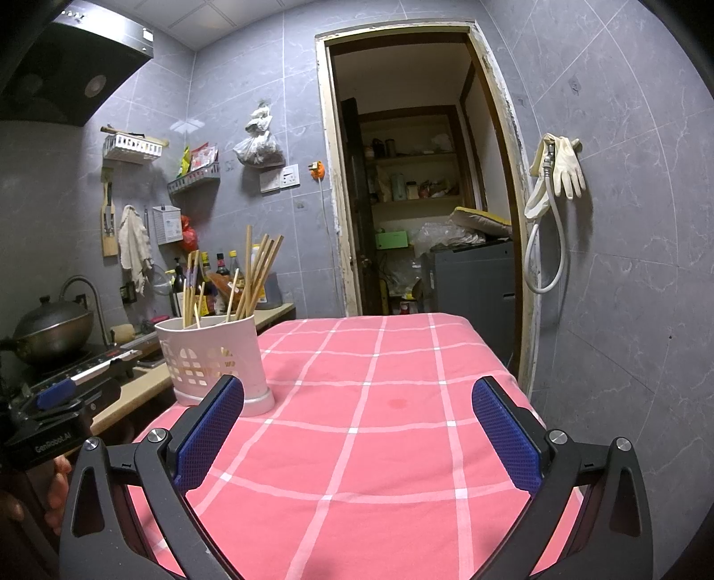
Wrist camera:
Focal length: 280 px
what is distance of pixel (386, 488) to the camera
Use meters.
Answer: 0.19 m from the camera.
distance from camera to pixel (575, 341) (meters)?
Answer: Depth: 0.73 m.
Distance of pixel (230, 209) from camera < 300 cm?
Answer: Yes
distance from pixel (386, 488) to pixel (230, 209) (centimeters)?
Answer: Approximately 118 cm.
